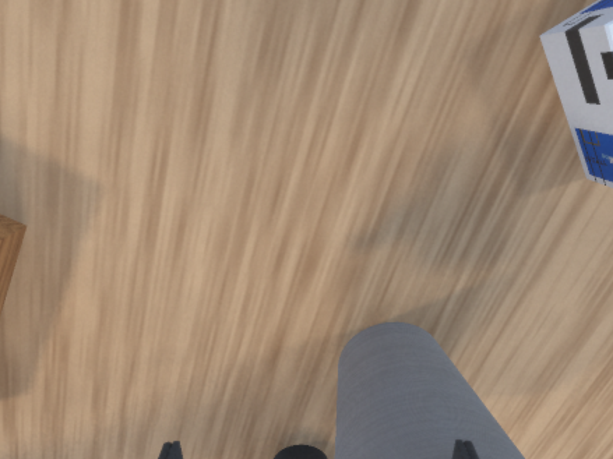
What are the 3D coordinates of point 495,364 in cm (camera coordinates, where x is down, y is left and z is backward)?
(8.3, -11.5, -23.5)

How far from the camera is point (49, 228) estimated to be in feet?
0.65

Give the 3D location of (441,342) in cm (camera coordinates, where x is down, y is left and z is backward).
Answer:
(6.7, -8.0, -22.8)

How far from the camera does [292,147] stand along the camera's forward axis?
18.4cm

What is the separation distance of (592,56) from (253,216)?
15.4 cm

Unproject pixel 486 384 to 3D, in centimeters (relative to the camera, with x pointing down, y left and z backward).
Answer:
(9.8, -11.3, -24.1)

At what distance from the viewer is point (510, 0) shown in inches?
6.46

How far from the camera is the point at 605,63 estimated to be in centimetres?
14.1

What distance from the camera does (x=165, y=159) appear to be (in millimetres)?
185

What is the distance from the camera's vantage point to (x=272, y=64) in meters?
0.17

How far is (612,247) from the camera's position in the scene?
0.21 m

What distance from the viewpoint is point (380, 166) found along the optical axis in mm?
189

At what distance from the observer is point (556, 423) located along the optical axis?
0.26m
